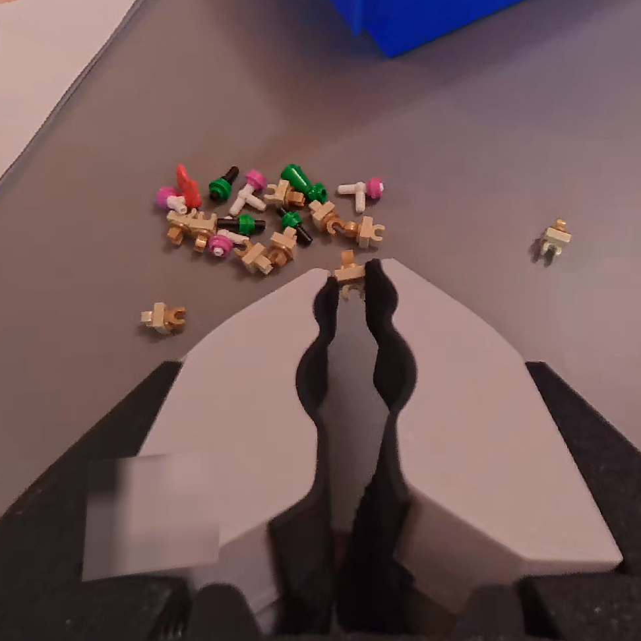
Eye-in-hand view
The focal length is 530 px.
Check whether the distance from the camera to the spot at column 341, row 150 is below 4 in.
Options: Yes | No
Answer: No
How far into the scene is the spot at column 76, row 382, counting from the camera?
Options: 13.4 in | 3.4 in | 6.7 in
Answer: 6.7 in
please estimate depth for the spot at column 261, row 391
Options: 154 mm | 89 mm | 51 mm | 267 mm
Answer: 89 mm
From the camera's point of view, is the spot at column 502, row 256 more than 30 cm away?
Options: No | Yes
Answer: No
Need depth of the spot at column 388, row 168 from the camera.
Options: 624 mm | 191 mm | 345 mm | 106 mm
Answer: 191 mm
